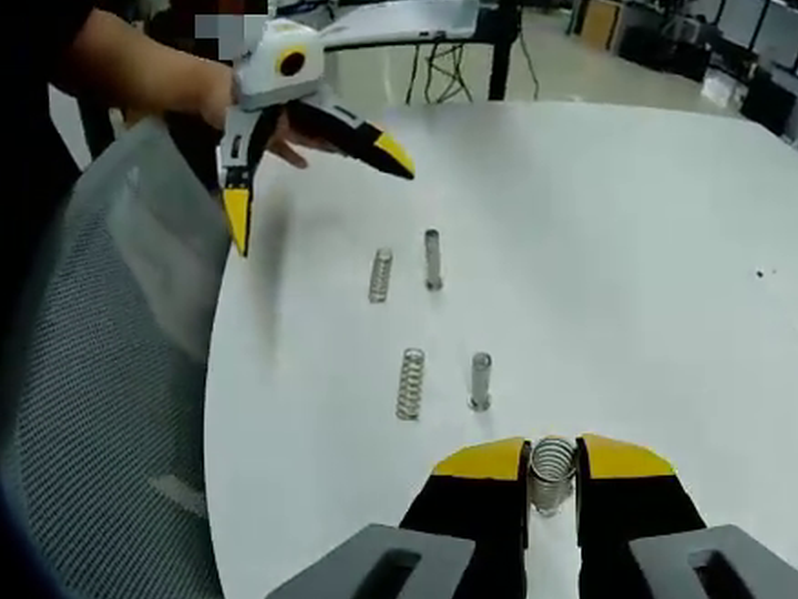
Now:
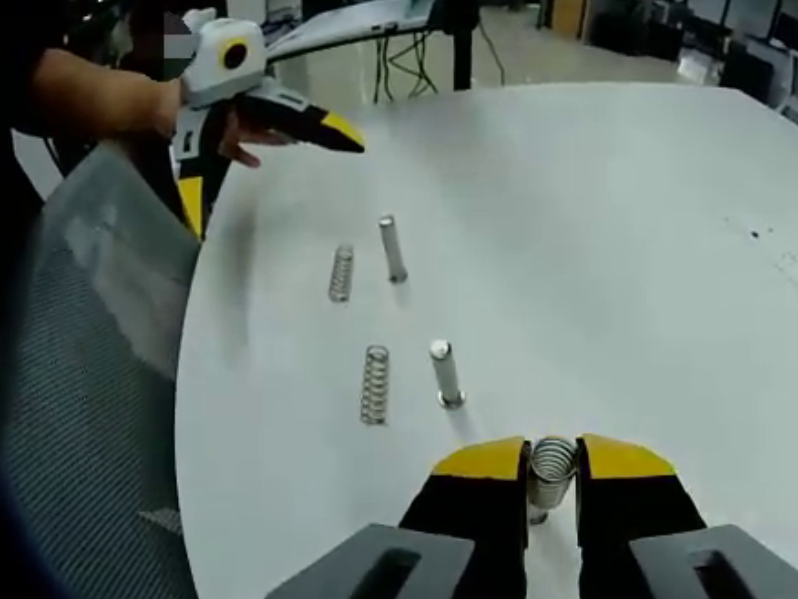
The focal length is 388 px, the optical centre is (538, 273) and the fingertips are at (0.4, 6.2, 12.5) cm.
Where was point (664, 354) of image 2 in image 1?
[669, 377]
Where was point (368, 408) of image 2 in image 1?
[404, 404]
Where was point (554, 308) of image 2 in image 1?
[577, 326]
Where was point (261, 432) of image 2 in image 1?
[295, 421]
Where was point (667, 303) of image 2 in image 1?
[676, 332]
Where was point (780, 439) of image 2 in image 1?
[762, 464]
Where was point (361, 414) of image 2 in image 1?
[397, 410]
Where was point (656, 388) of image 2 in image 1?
[660, 406]
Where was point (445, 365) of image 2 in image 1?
[483, 373]
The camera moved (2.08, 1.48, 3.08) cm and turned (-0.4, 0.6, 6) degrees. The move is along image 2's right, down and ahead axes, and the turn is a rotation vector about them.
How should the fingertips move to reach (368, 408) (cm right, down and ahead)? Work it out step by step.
Same point in image 1: (404, 404)
Lens distortion: too large to triangulate
Estimated depth ~ 21.7 cm
Right of the camera ~ -10.7 cm
Down from the camera ~ 8.5 cm
From the fingertips = (right, down, depth) - fingertips = (-10.7, 8.5, 21.7) - (0.4, 6.2, 12.5) = (-11.1, 2.3, 9.2) cm
Between the fingers? no
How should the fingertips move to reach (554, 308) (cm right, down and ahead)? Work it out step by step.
Same point in image 1: (577, 326)
Lens distortion: small
Without the rotation = (577, 326) rotated by (0.4, -0.6, -6) degrees = (578, 319)
Disparity in x = 578 - 554 = 24 px
Pixels from centre = 578 - 538 = 40 px
Depth = (focal length * move right - pixels from centre * move ahead) / disparity = (388 * 2.08 - 40 * 3.08) / 24 = (807.04 - 123.2) / 24 = 683.84 / 24 = 28.5 cm
Right of the camera = (x - centre x) * depth / focal length = (554 - 538) * 28.5 / 388 = 1.2 cm
Down from the camera = (y - centre y) * depth / focal length = (308 - 273) * 28.5 / 388 = 2.6 cm
From the fingertips = (right, down, depth) - fingertips = (1.2, 2.6, 28.5) - (0.4, 6.2, 12.5) = (0.8, -3.6, 16.0) cm
Between the fingers? no
